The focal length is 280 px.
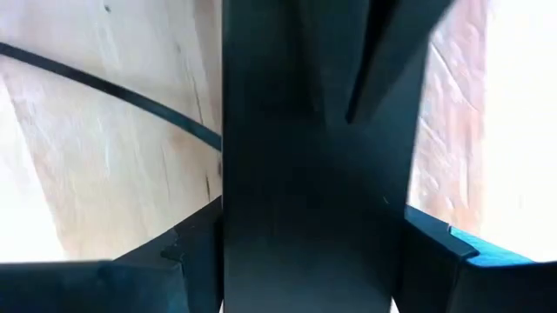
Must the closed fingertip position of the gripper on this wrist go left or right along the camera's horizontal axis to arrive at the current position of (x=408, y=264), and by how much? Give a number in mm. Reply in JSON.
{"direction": "right", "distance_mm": 25}

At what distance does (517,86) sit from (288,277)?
0.121 metres

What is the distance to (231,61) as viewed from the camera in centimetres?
6.3

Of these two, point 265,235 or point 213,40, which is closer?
point 265,235

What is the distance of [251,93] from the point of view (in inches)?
2.52

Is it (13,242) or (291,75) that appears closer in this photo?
(291,75)

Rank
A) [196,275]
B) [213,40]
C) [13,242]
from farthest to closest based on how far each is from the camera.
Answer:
1. [13,242]
2. [213,40]
3. [196,275]

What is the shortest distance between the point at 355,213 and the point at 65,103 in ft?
0.431

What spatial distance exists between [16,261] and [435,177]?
8.36 inches

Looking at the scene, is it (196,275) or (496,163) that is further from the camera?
(496,163)

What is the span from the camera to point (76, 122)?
0.126 m

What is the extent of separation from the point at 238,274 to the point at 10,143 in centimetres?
13.2

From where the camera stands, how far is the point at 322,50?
60mm

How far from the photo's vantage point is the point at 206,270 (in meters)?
0.069

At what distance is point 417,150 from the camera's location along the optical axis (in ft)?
0.405

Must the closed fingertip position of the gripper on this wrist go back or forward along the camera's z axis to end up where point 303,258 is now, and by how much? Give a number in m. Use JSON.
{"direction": "back", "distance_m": 0.036}

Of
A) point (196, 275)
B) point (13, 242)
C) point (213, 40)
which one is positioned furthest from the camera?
point (13, 242)

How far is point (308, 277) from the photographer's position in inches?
2.94

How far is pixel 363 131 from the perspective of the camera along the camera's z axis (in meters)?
0.066

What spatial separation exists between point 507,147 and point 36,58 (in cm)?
20.7

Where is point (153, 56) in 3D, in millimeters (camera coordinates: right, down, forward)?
(-53, -43, 118)

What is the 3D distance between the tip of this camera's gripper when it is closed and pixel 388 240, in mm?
40

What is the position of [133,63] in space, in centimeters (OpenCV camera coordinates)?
(-6.2, -4.0, 11.9)

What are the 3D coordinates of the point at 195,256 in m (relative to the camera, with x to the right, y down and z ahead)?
(-0.018, 0.022, 0.062)

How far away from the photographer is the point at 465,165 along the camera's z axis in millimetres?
124

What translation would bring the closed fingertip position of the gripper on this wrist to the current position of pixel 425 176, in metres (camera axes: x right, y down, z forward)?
(0.055, -0.010, 0.017)
